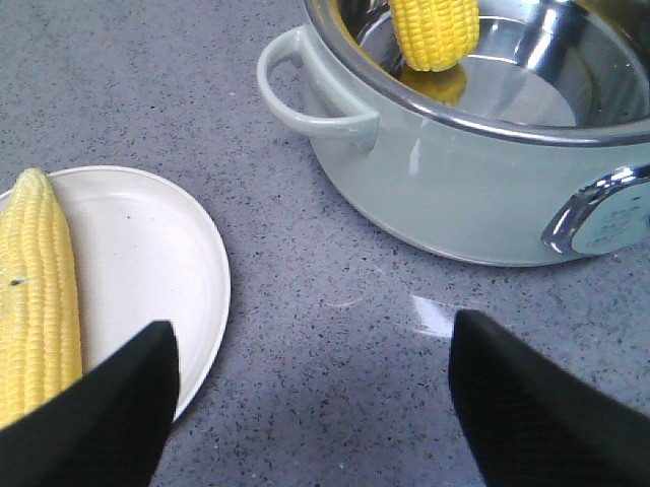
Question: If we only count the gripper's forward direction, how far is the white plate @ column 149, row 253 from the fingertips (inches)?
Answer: about 7.9in

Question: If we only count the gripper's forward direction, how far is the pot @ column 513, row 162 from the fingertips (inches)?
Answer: about 4.2in

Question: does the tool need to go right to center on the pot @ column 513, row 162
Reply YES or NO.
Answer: YES

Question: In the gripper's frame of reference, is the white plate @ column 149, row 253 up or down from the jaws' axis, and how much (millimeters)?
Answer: down 69mm

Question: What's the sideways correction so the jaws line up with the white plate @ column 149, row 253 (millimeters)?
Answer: left 104mm

